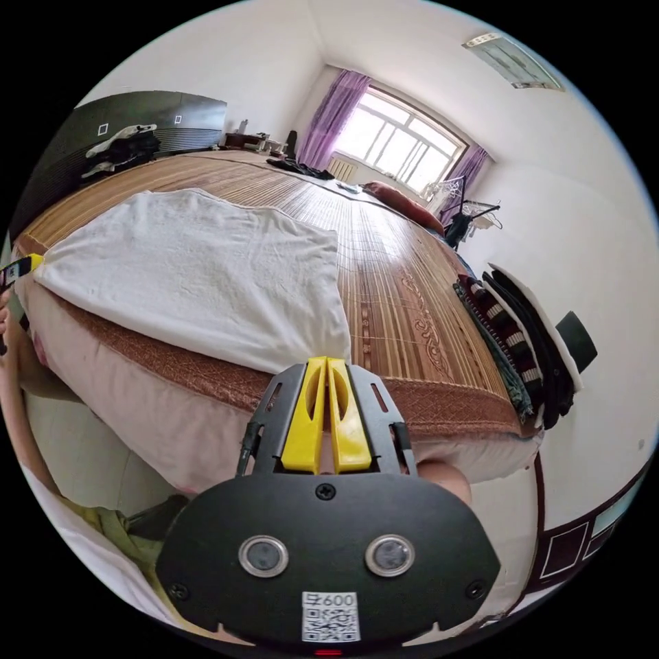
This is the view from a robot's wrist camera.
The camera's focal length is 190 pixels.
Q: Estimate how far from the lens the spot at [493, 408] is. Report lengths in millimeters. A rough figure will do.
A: approx. 232 millimetres
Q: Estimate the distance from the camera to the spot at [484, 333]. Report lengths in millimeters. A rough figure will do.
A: approx. 443 millimetres
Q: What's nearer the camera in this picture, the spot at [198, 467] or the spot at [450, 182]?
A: the spot at [198, 467]
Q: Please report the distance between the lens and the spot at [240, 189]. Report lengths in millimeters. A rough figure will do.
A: approx. 468 millimetres
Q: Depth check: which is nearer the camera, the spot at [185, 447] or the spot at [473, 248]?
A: the spot at [185, 447]
